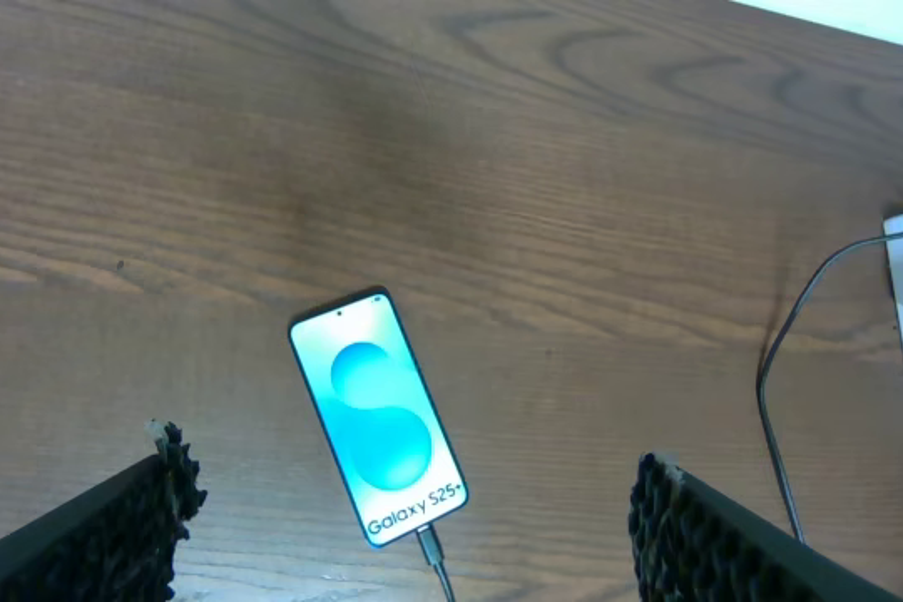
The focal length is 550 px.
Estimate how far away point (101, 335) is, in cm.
34.5
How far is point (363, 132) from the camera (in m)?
0.416
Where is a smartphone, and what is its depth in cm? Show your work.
Position in the image: (390, 448)
Opposite edges: (332, 301), (421, 525)
Size in pixels = sqrt((421 - 332)**2 + (525 - 301)**2) = 241 px
True size ~ 16.3 cm
Depth = focal length * true size / size in pixels = 550 * 16.3 / 241 = 37.2 cm
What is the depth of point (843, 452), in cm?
46.0
